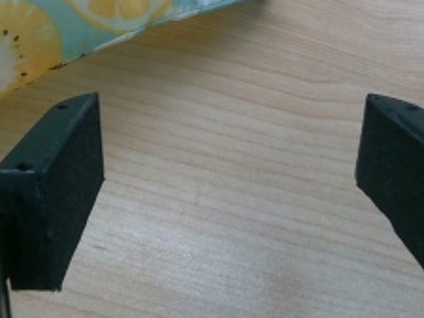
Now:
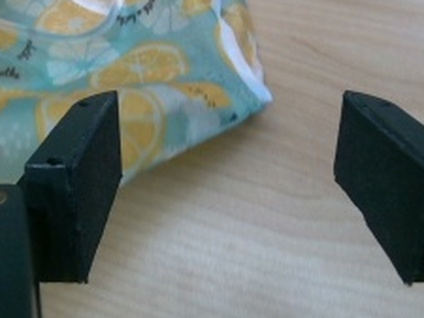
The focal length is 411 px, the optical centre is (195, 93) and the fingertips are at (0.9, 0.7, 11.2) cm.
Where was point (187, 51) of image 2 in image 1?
out of view
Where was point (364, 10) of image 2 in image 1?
out of view
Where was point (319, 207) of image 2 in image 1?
[335, 89]
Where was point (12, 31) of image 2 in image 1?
out of view
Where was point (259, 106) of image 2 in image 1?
out of view
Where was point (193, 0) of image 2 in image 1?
out of view
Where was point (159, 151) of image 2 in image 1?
[170, 7]
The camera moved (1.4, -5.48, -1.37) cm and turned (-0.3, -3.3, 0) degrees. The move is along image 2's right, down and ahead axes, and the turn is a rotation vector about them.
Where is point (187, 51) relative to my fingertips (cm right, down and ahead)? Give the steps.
Match in image 1: out of view, so can't triangulate
Depth ≈ 22.1 cm
Right of the camera = (x - centre x) · depth / focal length = (187 - 195) · 22.1 / 411 = -0.4 cm
Down from the camera = (y - centre y) · depth / focal length = (51 - 93) · 22.1 / 411 = -2.3 cm
From the fingertips = (right, down, depth) - fingertips = (-0.4, -2.3, 22.1) - (0.9, 0.7, 11.2) = (-1.3, -3.0, 10.9) cm
Between the fingers? no
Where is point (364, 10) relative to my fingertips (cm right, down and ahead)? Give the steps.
Match in image 1: out of view, so can't triangulate
Depth ≈ 25.9 cm
Right of the camera = (x - centre x) · depth / focal length = (364 - 195) · 25.9 / 411 = 10.6 cm
Down from the camera = (y - centre y) · depth / focal length = (10 - 93) · 25.9 / 411 = -5.2 cm
From the fingertips = (right, down, depth) - fingertips = (10.6, -5.2, 25.9) - (0.9, 0.7, 11.2) = (9.7, -5.9, 14.7) cm
Between the fingers? no
